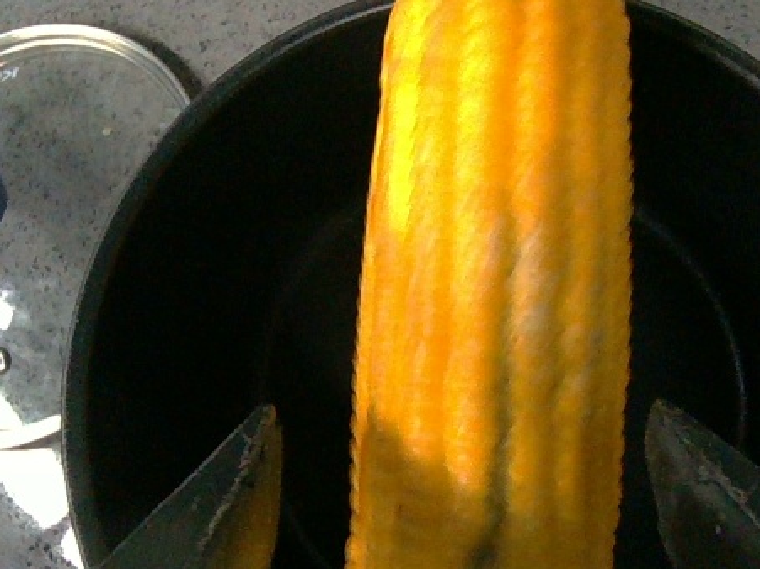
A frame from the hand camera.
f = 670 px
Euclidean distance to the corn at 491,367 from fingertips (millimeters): 14
